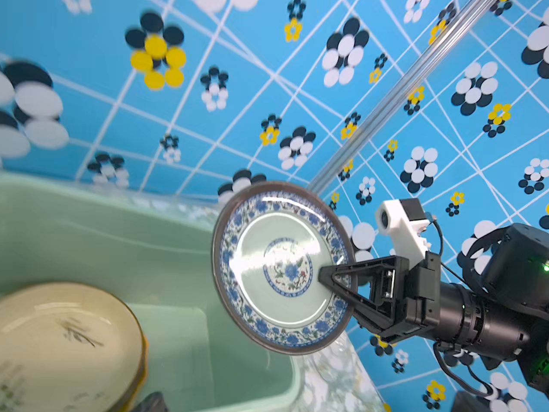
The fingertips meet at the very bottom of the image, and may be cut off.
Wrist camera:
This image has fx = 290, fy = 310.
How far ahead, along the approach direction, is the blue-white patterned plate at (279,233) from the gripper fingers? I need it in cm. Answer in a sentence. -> For the fingertips to be even with the blue-white patterned plate at (279,233), the arm must advance 18.9 centimetres.
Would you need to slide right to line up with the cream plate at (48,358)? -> No
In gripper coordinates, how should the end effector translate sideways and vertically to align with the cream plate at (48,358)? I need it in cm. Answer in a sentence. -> In the gripper's own frame, pointing the fingers straight at the cream plate at (48,358) calls for a shift of 31.7 centimetres left and 19.5 centimetres down.
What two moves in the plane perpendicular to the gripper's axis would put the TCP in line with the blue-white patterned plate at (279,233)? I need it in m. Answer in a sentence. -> In the gripper's own frame, pointing the fingers straight at the blue-white patterned plate at (279,233) calls for a shift of 0.023 metres left and 0.030 metres down.
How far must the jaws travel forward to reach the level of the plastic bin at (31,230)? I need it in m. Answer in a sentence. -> In the pointing direction, the distance still to close between the jaws and the plastic bin at (31,230) is 0.250 metres.
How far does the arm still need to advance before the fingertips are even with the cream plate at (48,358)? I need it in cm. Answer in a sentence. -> Moving straight along its axis, the tool tip reaches the level of the cream plate at (48,358) after 19.9 centimetres.
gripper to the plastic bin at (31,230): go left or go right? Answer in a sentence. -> Horizontally, the plastic bin at (31,230) is offset from the gripper to the left.
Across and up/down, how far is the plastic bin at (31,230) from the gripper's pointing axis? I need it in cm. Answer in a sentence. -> Aligning the claw with the plastic bin at (31,230) in gripper coordinates takes 32.2 centimetres left and 5.4 centimetres down.
